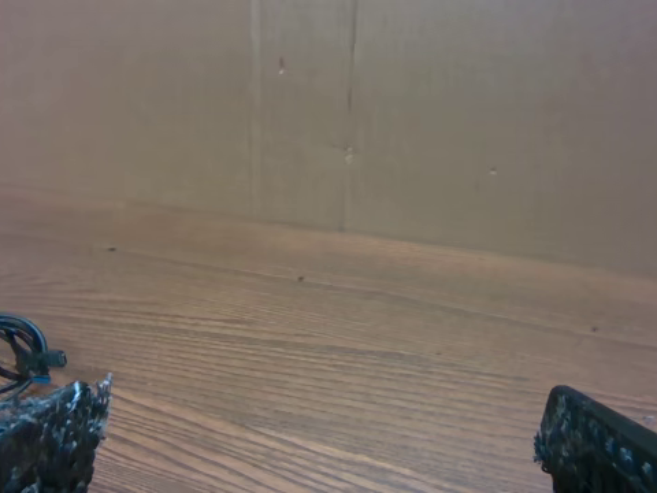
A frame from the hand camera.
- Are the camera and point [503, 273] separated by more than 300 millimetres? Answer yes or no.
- Yes.
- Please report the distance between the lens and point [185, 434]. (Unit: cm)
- 31.7 centimetres.
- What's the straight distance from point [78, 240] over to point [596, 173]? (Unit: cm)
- 67.2 centimetres.
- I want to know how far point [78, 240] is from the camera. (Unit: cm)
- 61.1 centimetres.
